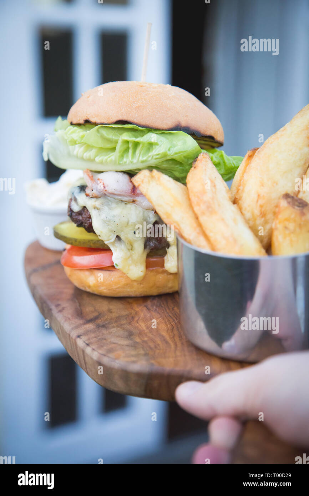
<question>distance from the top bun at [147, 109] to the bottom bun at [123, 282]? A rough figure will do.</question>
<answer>5 inches</answer>
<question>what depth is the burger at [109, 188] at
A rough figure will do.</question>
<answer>15 inches</answer>
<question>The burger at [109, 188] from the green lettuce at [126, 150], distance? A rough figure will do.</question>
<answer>1 inch</answer>
